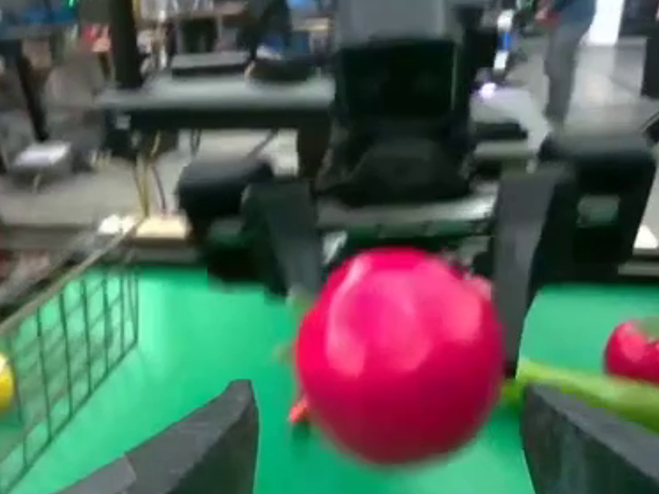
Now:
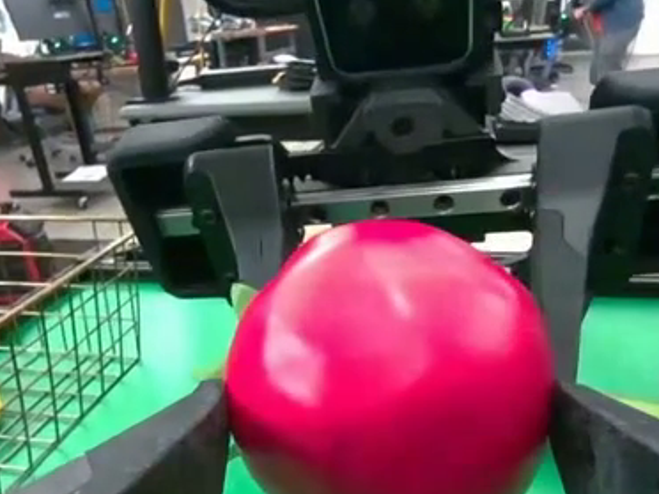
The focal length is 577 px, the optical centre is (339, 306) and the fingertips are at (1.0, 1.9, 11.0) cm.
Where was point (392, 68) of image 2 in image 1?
[392, 119]
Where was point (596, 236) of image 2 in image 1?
[536, 257]
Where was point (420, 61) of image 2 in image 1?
[414, 114]
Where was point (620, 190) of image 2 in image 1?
[555, 225]
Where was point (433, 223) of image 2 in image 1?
[423, 246]
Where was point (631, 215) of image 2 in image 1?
[564, 239]
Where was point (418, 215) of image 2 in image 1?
[412, 235]
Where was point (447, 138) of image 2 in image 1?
[432, 179]
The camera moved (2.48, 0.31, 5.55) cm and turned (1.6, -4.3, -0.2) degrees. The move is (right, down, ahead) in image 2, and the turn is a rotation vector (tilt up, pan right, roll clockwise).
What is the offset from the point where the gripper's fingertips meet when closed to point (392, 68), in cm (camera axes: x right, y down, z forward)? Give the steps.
In image 1: (392, 119)
Lens distortion: small
With the camera's turn undone = (392, 119) rotated by (-1.6, 4.3, 0.2) degrees = (436, 135)
Disparity in y = 135 - 68 = 67 px
Pixels from centre = 135 - 306 = -171 px
Depth = (focal length * move down - pixels from centre * move ahead) / disparity = (577 * 0.31 - (-171) * 5.55) / 67 = (178.87 - (-949.05)) / 67 = 1127.92 / 67 = 16.8 cm
Right of the camera = (x - centre x) * depth / focal length = (392 - 339) * 16.8 / 577 = 1.5 cm
Down from the camera = (y - centre y) * depth / focal length = (68 - 306) * 16.8 / 577 = -6.9 cm
Offset = (right, down, depth) - fingertips = (1.5, -6.9, 16.8) - (1.0, 1.9, 11.0) = (0.5, -8.8, 5.8) cm
Between the fingers? no
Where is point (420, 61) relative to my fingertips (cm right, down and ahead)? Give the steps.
In image 1: (414, 114)
Lens distortion: small
With the camera's turn undone = (414, 114) rotated by (-1.6, 4.3, 0.2) degrees = (458, 130)
Disparity in y = 130 - 61 = 69 px
Pixels from centre = 130 - 306 = -176 px
Depth = (focal length * move down - pixels from centre * move ahead) / disparity = (577 * 0.31 - (-176) * 5.55) / 69 = (178.87 - (-976.8)) / 69 = 1155.67 / 69 = 16.7 cm
Right of the camera = (x - centre x) * depth / focal length = (420 - 339) * 16.7 / 577 = 2.3 cm
Down from the camera = (y - centre y) * depth / focal length = (61 - 306) * 16.7 / 577 = -7.1 cm
Offset = (right, down, depth) - fingertips = (2.3, -7.1, 16.7) - (1.0, 1.9, 11.0) = (1.3, -9.0, 5.7) cm
Between the fingers? no
